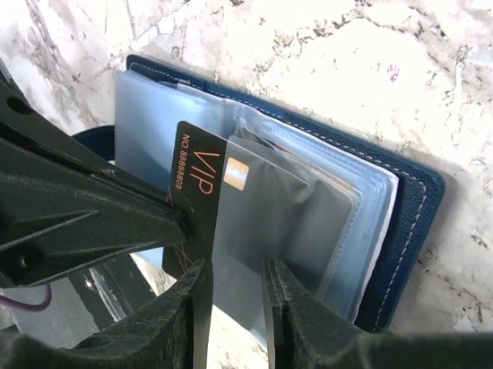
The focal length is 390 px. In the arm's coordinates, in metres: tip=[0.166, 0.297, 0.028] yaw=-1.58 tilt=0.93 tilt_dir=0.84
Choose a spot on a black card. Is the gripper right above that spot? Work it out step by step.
Black card: pixel (200, 147)
Where the gripper would land: (252, 259)
Gap right in the picture ≈ -0.019 m
Gap up in the picture ≈ 0.043 m
Picture right, in the arm's axes = (cos(yaw), sin(yaw)) = (cos(-1.58), sin(-1.58)) = (-0.009, -1.000)
Picture up, in the arm's axes = (-sin(yaw), cos(yaw)) = (1.000, -0.009)
Move = gap right × picture right + gap up × picture up = -0.019 × (-0.009, -1.000) + 0.043 × (1.000, -0.009) = (0.043, 0.019) m
Target = tip + move = (0.166, 0.297) + (0.043, 0.019) = (0.209, 0.316) m
Length of the move = √(0.043² + 0.019²) = 0.047 m
Lined up (within 0.02 m)? 0.047 ≥ 0.02, so no
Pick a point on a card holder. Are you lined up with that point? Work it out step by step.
Card holder: pixel (421, 183)
Where the gripper would land: (252, 259)
Gap right in the picture ≈ 0.060 m
Gap up in the picture ≈ 0.041 m
Picture right, in the arm's axes = (cos(yaw), sin(yaw)) = (cos(-1.58), sin(-1.58)) = (-0.009, -1.000)
Picture up, in the arm's axes = (-sin(yaw), cos(yaw)) = (1.000, -0.009)
Move = gap right × picture right + gap up × picture up = 0.060 × (-0.009, -1.000) + 0.041 × (1.000, -0.009) = (0.040, -0.060) m
Target = tip + move = (0.166, 0.297) + (0.040, -0.060) = (0.206, 0.237) m
Length of the move = √(0.040² + (-0.060)²) = 0.072 m
Lined up (within 0.02 m)? 0.072 ≥ 0.02, so no
